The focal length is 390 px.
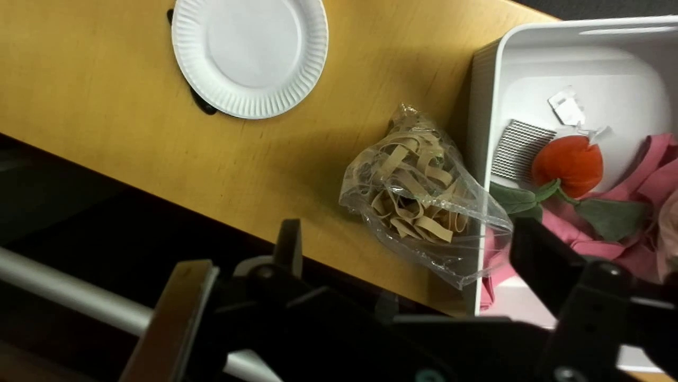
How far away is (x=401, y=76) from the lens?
0.547m

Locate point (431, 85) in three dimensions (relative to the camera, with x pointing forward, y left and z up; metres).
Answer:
(0.546, -0.132, 0.149)

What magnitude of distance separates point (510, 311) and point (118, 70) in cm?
68.9

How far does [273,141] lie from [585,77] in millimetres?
440

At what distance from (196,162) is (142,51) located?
0.181 meters

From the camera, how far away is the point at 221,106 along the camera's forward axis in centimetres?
57.5

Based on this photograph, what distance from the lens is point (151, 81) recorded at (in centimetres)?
59.3

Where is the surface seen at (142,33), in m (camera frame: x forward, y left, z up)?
(0.575, 0.289, 0.233)

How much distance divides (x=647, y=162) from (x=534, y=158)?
5.28 inches

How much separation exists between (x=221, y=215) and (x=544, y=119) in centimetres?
50.8

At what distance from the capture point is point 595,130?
0.526m

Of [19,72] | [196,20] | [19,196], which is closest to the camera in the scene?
[196,20]

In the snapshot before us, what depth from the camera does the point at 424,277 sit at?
0.631m

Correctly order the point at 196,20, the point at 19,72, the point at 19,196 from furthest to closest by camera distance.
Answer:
the point at 19,196 → the point at 19,72 → the point at 196,20

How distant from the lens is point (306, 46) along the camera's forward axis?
0.549m

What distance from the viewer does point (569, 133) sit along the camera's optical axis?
0.538 metres

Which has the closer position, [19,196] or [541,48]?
[541,48]

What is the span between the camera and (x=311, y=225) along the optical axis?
626mm

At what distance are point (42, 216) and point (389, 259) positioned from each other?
73.3 cm

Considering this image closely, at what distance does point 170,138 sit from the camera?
61.5 cm

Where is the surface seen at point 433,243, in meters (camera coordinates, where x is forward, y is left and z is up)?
(0.437, -0.107, -0.059)

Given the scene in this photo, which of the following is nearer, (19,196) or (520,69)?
(520,69)

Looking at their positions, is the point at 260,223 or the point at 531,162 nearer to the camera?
the point at 531,162
